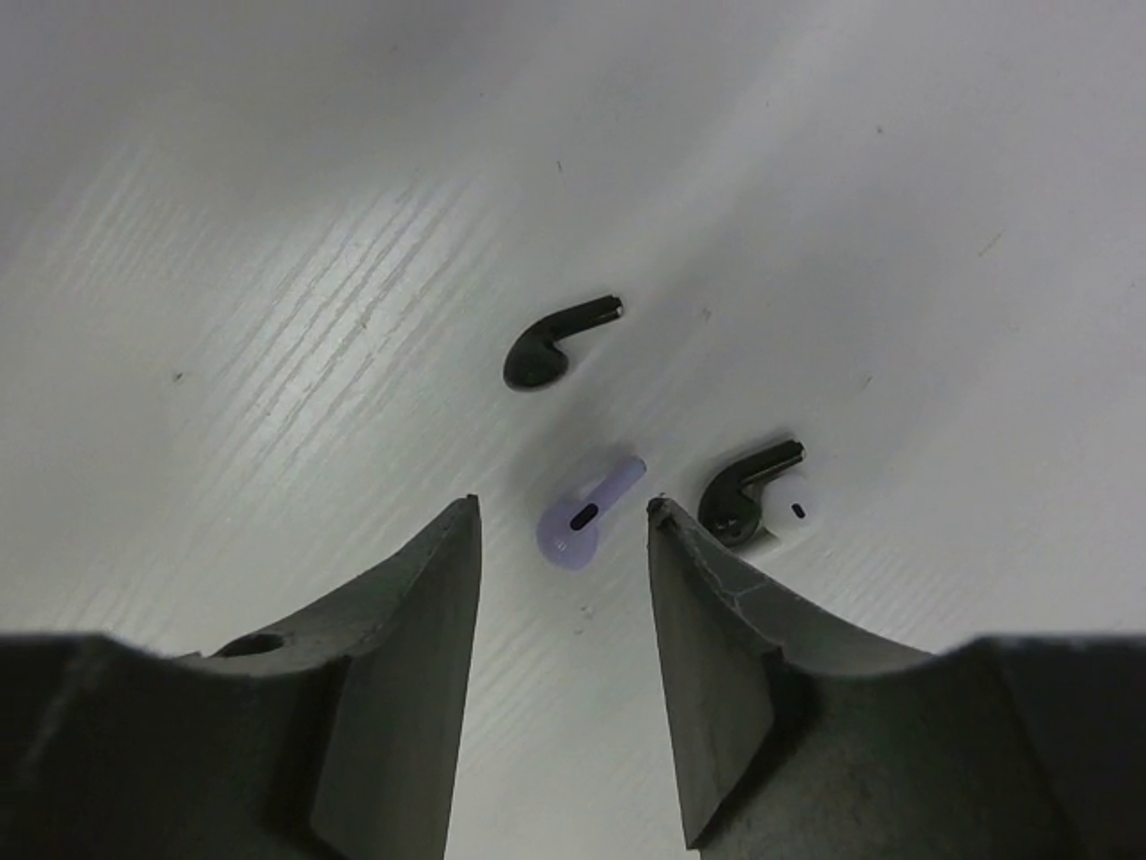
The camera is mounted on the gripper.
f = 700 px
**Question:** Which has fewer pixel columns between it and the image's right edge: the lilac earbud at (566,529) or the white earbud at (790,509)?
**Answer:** the white earbud

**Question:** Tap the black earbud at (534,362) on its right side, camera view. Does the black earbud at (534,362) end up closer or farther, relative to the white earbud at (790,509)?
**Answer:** farther

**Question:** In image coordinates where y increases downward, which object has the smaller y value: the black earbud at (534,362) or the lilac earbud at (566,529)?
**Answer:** the black earbud

